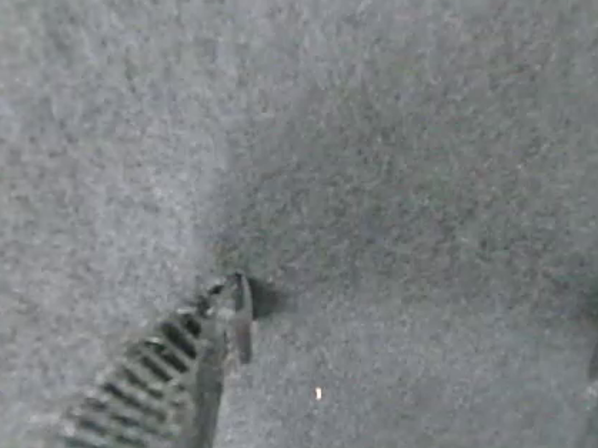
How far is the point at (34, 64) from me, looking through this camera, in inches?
4.1 in
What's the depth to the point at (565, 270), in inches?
4.8 in
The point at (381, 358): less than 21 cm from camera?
yes
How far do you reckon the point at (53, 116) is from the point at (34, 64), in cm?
0.9 cm
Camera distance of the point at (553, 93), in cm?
10.7 cm
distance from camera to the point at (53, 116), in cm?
10.7 cm
